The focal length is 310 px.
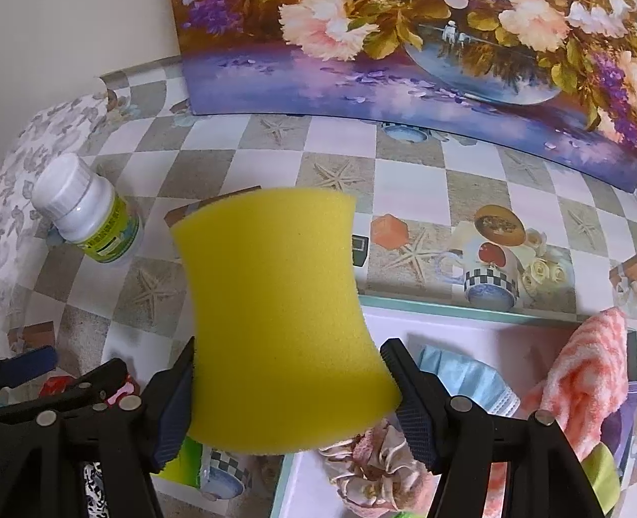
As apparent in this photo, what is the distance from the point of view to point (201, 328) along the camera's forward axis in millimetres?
95

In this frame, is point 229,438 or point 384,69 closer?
point 229,438

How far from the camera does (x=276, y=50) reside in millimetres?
245

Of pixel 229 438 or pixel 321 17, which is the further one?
pixel 321 17

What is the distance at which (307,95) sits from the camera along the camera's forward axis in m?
0.279

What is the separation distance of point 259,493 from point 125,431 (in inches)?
6.17

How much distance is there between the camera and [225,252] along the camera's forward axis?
0.099 metres

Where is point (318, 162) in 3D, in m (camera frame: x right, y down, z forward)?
(0.001, -0.087, 0.270)

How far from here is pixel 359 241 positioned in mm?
236

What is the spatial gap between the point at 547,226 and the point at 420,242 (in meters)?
0.142

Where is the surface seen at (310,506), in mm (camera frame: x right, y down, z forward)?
(-1, 163, 156)

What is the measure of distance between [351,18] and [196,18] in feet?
0.500

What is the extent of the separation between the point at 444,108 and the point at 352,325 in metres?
0.263

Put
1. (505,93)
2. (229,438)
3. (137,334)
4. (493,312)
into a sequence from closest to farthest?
(229,438) < (493,312) < (137,334) < (505,93)

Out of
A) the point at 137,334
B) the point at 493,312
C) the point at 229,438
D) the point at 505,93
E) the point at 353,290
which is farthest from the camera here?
the point at 505,93

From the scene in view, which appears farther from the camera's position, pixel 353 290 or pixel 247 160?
pixel 247 160

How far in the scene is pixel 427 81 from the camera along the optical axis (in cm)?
24.6

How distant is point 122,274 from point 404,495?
10.58 inches

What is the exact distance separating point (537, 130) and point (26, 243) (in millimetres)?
607

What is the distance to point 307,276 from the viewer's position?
0.098 metres

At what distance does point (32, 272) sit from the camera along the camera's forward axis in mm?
235

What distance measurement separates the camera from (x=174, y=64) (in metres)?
0.300

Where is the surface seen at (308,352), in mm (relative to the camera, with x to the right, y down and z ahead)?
(-3, 28, 90)
